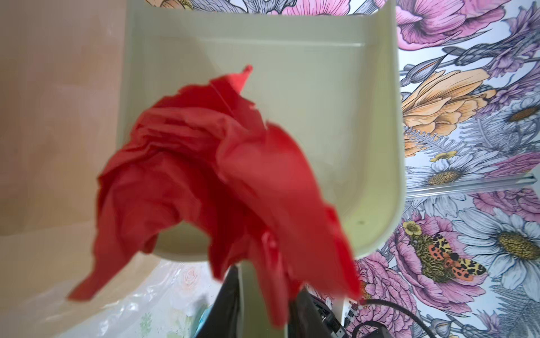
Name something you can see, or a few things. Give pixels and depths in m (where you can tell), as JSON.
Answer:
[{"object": "dustpan", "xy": [292, 87], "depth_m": 0.103}, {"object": "red scrap", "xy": [204, 175]}]

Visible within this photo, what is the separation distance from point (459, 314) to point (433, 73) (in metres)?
0.780

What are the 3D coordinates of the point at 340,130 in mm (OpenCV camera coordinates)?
(42, -16, 103)

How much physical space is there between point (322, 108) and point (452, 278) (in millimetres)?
978

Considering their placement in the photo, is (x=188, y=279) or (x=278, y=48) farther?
(x=188, y=279)

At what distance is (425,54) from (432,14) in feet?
0.229

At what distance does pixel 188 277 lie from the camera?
43.8cm

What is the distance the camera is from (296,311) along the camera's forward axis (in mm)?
66

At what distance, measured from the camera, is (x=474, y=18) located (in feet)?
0.968

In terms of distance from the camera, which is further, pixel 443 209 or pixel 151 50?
pixel 443 209

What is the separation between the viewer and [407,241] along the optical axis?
793 millimetres

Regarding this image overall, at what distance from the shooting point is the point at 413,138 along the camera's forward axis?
551 mm

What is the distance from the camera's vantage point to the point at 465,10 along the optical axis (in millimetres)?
286

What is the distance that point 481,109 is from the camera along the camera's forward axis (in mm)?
454

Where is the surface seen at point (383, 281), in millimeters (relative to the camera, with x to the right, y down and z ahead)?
(494, 455, 778)

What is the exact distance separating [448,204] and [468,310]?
13.41 inches

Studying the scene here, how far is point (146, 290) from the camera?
1.168 feet

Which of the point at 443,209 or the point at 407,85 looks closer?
the point at 407,85
